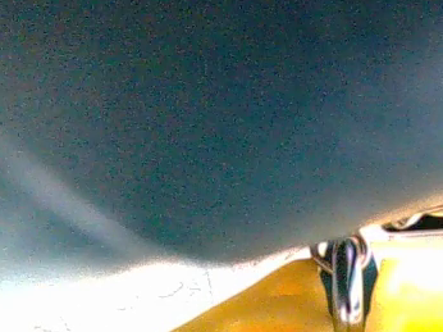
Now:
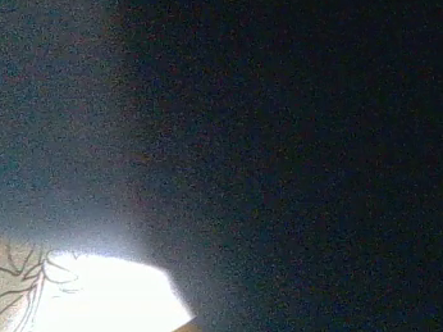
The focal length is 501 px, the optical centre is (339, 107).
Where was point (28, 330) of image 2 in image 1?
out of view
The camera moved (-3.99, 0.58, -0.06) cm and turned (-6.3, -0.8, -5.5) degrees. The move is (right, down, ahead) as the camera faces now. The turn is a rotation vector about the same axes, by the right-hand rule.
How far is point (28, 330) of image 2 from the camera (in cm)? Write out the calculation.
In image 1: out of view, so can't triangulate
Depth by eye ≈ 8.1 cm
